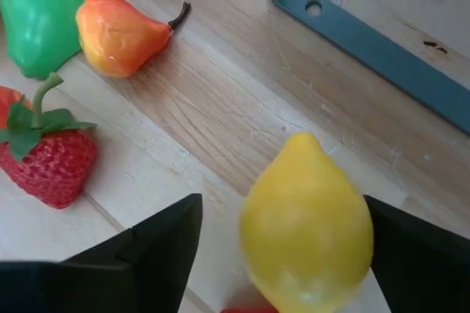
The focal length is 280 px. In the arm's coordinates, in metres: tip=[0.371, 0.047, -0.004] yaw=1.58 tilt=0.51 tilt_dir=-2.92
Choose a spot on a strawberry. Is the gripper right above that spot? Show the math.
Strawberry: at (46, 153)
Where the gripper would land: (279, 205)
Error right in the image ≈ -0.084 m
Error up in the image ≈ 0.019 m
Image right, in the arm's axes = (cos(yaw), sin(yaw)) = (cos(1.58), sin(1.58)) = (-0.009, 1.000)
Image up, in the arm's axes = (-sin(yaw), cos(yaw)) = (-1.000, -0.009)
Move = error right * image right + error up * image up = -0.084 * (-0.009, 1.000) + 0.019 * (-1.000, -0.009) = (-0.018, -0.084) m
Goal = tip + move = (0.371, 0.047) + (-0.018, -0.084) = (0.353, -0.037) m
Length of the move = sqrt((-0.018)^2 + (-0.084)^2) = 0.086 m
Lined up (within 0.02 m)? 0.086 >= 0.02, so no
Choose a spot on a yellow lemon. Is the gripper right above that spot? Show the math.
Yellow lemon: at (305, 218)
Where the gripper would land: (279, 205)
Error right in the image ≈ 0.008 m
Error up in the image ≈ -0.003 m
Image right, in the arm's axes = (cos(yaw), sin(yaw)) = (cos(1.58), sin(1.58)) = (-0.009, 1.000)
Image up, in the arm's axes = (-sin(yaw), cos(yaw)) = (-1.000, -0.009)
Move = error right * image right + error up * image up = 0.008 * (-0.009, 1.000) + (-0.003) * (-1.000, -0.009) = (0.003, 0.008) m
Goal = tip + move = (0.371, 0.047) + (0.003, 0.008) = (0.374, 0.055) m
Length of the move = sqrt(0.003^2 + 0.008^2) = 0.009 m
Lined up (within 0.02 m)? 0.009 < 0.02, so yes
